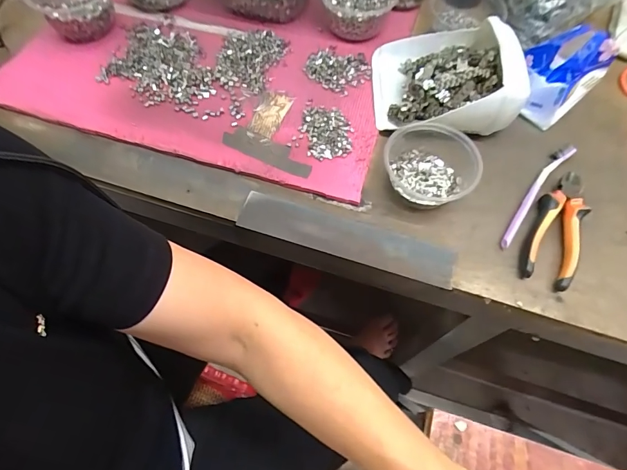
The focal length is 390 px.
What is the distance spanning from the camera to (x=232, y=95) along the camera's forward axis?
1.718ft

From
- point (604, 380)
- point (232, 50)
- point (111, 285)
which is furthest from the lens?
point (604, 380)

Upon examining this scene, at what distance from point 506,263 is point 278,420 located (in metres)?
0.351

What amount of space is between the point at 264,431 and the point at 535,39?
68.2 centimetres

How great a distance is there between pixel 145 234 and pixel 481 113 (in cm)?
40.1

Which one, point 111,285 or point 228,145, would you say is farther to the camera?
point 228,145

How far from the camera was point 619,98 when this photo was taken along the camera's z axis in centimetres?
55.0

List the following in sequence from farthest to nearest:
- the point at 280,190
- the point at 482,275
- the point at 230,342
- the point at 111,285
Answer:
1. the point at 280,190
2. the point at 482,275
3. the point at 230,342
4. the point at 111,285

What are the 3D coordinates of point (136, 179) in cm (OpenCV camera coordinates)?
(-21.2, -6.7, 46.9)

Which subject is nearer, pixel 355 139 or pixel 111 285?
pixel 111 285

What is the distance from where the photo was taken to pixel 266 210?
45.6cm

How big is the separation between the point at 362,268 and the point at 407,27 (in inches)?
17.12

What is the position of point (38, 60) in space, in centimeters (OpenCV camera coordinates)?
(-39.0, -24.7, 55.5)

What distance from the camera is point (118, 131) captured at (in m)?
0.492

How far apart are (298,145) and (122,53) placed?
0.296 meters

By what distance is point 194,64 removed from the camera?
0.539 m

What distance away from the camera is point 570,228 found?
0.435 meters

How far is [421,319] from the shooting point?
0.886 meters

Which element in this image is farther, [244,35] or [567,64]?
[244,35]

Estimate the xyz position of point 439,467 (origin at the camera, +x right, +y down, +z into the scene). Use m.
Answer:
(0.090, 0.166, 0.279)

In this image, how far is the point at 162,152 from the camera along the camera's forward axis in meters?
0.490

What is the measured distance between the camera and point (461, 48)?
51.1 centimetres

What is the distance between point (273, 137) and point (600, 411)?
942mm
